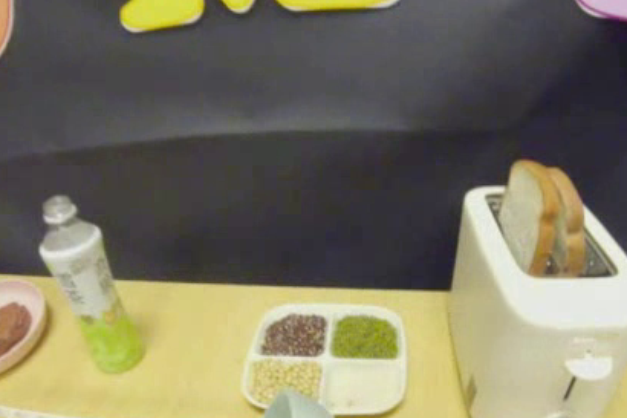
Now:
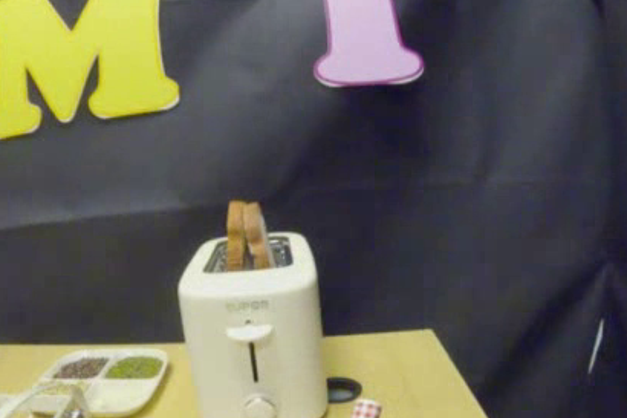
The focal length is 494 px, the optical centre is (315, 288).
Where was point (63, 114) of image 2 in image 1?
[236, 2]
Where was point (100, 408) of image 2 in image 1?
[345, 403]
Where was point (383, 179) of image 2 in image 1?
[624, 124]
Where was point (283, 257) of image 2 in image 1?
[598, 258]
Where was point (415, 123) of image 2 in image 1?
out of view
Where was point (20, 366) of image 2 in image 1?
[198, 318]
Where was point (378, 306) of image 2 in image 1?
hidden
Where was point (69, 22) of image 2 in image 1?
out of view
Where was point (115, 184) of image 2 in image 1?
[319, 97]
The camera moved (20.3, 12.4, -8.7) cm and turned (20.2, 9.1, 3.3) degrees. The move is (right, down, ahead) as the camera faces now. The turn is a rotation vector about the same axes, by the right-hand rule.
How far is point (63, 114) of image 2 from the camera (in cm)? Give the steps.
Match in image 1: (236, 2)
Lens distortion: too large to triangulate
Depth by eye ≈ 63.7 cm
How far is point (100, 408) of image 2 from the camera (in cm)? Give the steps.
Match in image 1: (345, 403)
Lens distortion: too large to triangulate
Depth by eye ≈ 46.3 cm
